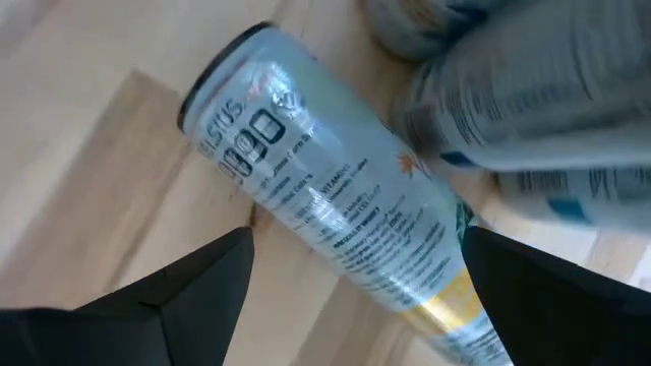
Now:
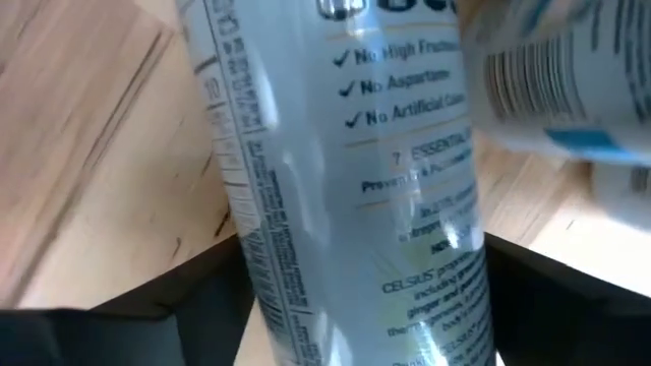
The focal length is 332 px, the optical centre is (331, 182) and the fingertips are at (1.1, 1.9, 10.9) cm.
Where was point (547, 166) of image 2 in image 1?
[468, 181]
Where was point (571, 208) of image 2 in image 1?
[491, 209]
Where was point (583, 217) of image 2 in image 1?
[500, 214]
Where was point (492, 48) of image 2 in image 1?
[406, 108]
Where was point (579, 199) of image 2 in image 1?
[495, 202]
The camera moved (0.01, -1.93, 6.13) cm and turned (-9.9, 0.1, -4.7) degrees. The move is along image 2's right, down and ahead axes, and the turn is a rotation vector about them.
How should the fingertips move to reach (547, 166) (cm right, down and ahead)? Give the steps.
Match in image 1: (468, 181)
Lens distortion: small
With the camera's turn undone = (468, 181) rotated by (9.9, -0.1, 4.7) degrees = (471, 135)
Shift in x = 471 - 547 = -76 px
Pixels from centre = 471 - 331 = 140 px
Depth = (focal length * move right - pixels from centre * move ahead) / shift = (332 * 0.01 - 140 * 6.13) / (-76) = (3.32 - 858.2) / (-76) = -854.88 / (-76) = 11.2 cm
Right of the camera = (x - centre x) * depth / focal length = (547 - 331) * 11.2 / 332 = 7.3 cm
Down from the camera = (y - centre y) * depth / focal length = (166 - 182) * 11.2 / 332 = -0.5 cm
Offset = (right, down, depth) - fingertips = (7.3, -0.5, 11.2) - (1.1, 1.9, 10.9) = (6.2, -2.4, 0.3) cm
Would the fingertips close on that exact spot? no
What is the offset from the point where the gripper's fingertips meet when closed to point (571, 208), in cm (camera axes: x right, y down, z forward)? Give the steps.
Match in image 1: (491, 209)
Lens distortion: small
With the camera's turn undone = (491, 209) rotated by (9.9, -0.1, 4.7) degrees = (490, 165)
Shift in x = 490 - 571 = -81 px
Pixels from centre = 490 - 331 = 159 px
Depth = (focal length * move right - pixels from centre * move ahead) / shift = (332 * 0.01 - 159 * 6.13) / (-81) = (3.32 - 974.67) / (-81) = -971.35 / (-81) = 12.0 cm
Right of the camera = (x - centre x) * depth / focal length = (571 - 331) * 12.0 / 332 = 8.7 cm
Down from the camera = (y - centre y) * depth / focal length = (208 - 182) * 12.0 / 332 = 0.9 cm
Offset = (right, down, depth) - fingertips = (8.7, 0.9, 12.0) - (1.1, 1.9, 10.9) = (7.6, -1.0, 1.1) cm
Would the fingertips close on that exact spot? no
